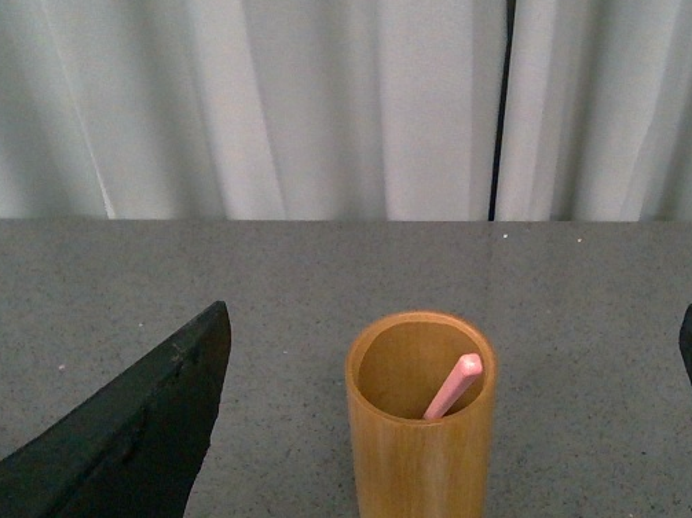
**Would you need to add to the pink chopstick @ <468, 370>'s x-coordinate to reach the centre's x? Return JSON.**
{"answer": "no"}

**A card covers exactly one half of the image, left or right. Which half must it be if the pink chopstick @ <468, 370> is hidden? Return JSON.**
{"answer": "right"}

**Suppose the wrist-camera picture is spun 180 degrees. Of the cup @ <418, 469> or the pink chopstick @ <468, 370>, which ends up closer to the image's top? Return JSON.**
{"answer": "the cup"}

